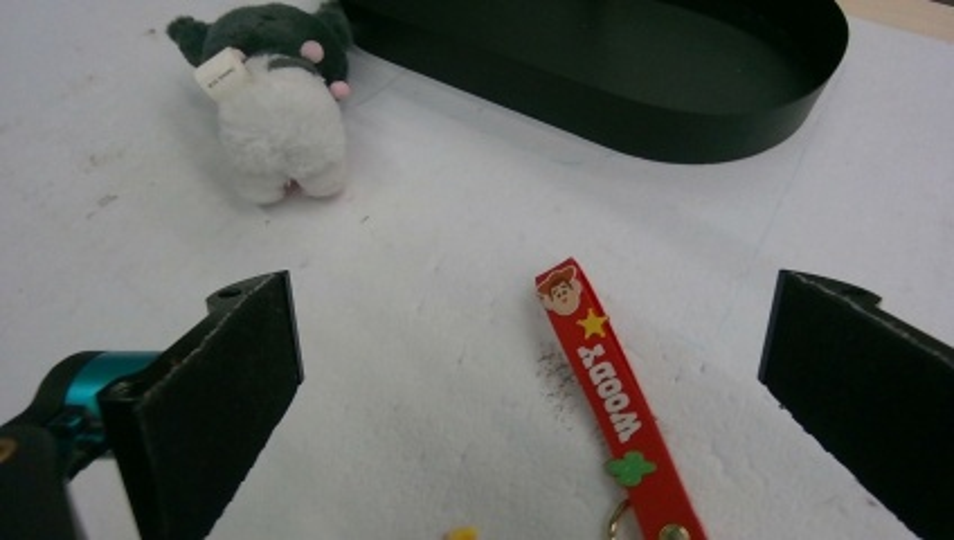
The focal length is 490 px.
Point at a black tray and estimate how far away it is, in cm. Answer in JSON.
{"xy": [685, 82], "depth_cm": 25.9}
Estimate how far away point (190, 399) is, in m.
0.064
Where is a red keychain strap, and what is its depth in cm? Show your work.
Pixel: (640, 466)
Endpoints: (596, 416), (642, 396)
Span in the image = sqrt((642 - 596)^2 + (416 - 396)^2) = 50 px
Actual span: about 1.6 cm
Depth = focal length * actual span / span in the image = 490 * 1.6 / 50 = 15.7 cm
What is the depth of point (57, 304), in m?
0.194
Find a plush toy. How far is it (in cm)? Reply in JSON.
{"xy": [280, 113], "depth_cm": 18.6}
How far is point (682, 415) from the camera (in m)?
0.166
